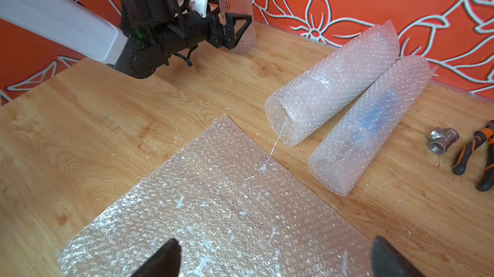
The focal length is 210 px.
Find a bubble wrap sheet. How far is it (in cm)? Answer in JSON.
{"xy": [275, 258], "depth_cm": 28.8}
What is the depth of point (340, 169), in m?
0.302
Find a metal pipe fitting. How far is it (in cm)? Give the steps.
Pixel: (442, 137)
Endpoints: (430, 150), (451, 128)
Size in pixels = √((451 - 430)² + (150 - 128)²) = 30 px
Physical size ≈ 5.2 cm
Distance = focal length · physical size / size in pixels = 210 · 5.2 / 30 = 36.4 cm
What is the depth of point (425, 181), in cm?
35.1
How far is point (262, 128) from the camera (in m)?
0.415
